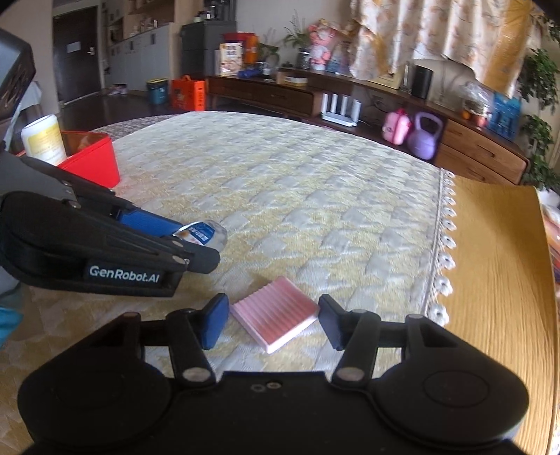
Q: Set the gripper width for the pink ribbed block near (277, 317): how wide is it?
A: Roughly 37 mm.
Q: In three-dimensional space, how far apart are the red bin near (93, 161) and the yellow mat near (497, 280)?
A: Roughly 446 mm.
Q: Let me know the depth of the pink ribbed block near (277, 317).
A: Roughly 133 mm.
